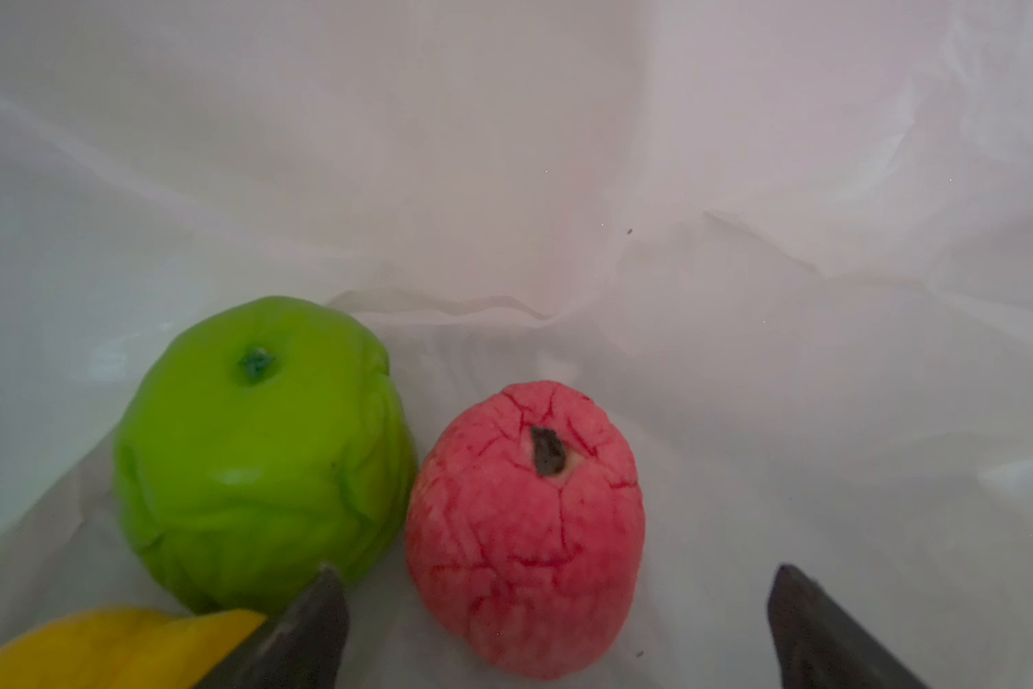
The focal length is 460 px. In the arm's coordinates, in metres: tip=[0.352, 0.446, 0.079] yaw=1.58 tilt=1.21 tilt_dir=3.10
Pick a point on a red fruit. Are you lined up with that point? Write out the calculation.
Red fruit: at (524, 533)
Where the gripper would land if lowered straight down: (543, 606)
Error right in the image ≈ -0.005 m
Error up in the image ≈ 0.012 m
Image right, in the arm's axes = (cos(yaw), sin(yaw)) = (cos(1.58), sin(1.58)) = (-0.009, 1.000)
Image up, in the arm's axes = (-sin(yaw), cos(yaw)) = (-1.000, -0.009)
Move = error right * image right + error up * image up = -0.005 * (-0.009, 1.000) + 0.012 * (-1.000, -0.009) = (-0.012, -0.005) m
New position = tip + move = (0.352, 0.446) + (-0.012, -0.005) = (0.340, 0.441) m
Length of the move = sqrt((-0.012)^2 + (-0.005)^2) = 0.013 m
Lined up (within 0.02 m)? 0.013 < 0.02, so yes
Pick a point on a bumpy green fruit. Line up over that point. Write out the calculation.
Bumpy green fruit: at (261, 449)
Where the gripper would land if lowered straight down: (543, 606)
Error right in the image ≈ -0.069 m
Error up in the image ≈ 0.030 m
Image right, in the arm's axes = (cos(yaw), sin(yaw)) = (cos(1.58), sin(1.58)) = (-0.009, 1.000)
Image up, in the arm's axes = (-sin(yaw), cos(yaw)) = (-1.000, -0.009)
Move = error right * image right + error up * image up = -0.069 * (-0.009, 1.000) + 0.030 * (-1.000, -0.009) = (-0.029, -0.069) m
New position = tip + move = (0.352, 0.446) + (-0.029, -0.069) = (0.323, 0.377) m
Length of the move = sqrt((-0.029)^2 + (-0.069)^2) = 0.075 m
Lined up to begin with (within 0.02 m)? 0.075 >= 0.02, so no
